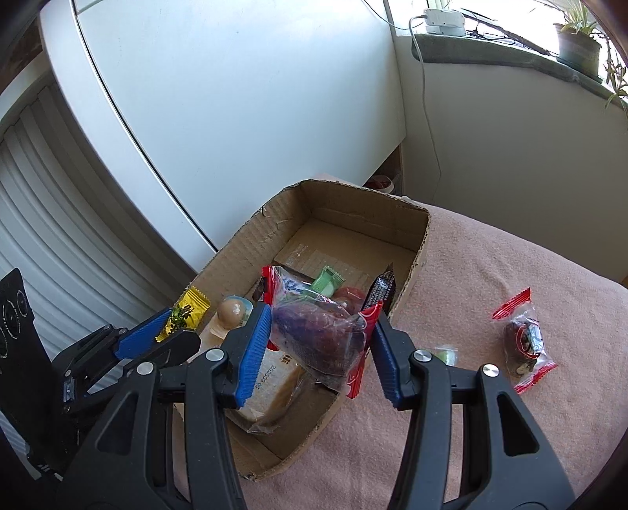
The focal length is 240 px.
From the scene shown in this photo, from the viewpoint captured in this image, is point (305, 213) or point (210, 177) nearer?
point (210, 177)

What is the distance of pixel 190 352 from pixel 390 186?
0.688 meters

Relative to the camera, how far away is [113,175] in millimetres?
167

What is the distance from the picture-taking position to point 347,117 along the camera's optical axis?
1.375 feet

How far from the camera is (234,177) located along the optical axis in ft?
0.967

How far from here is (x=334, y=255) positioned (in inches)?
10.55

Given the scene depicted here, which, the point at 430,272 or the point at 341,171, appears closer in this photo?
the point at 430,272

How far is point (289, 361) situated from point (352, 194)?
174 mm

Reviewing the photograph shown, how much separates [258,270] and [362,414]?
0.622 feet

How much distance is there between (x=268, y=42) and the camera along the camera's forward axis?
23.5 centimetres

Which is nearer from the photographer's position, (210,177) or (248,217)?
(210,177)

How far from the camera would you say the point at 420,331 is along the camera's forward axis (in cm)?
19.2

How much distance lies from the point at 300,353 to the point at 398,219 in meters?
0.169

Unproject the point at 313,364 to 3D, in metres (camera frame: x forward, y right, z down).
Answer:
(0.103, -0.001, 0.054)

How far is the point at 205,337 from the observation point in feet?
0.661

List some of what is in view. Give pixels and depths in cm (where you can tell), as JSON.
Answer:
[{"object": "pink-covered desk", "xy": [510, 275], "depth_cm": 19.0}, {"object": "open brown cardboard box", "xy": [416, 251]}]

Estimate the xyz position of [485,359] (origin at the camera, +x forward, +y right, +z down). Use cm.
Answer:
(15.4, 14.7, 9.5)

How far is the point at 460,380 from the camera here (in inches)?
2.55
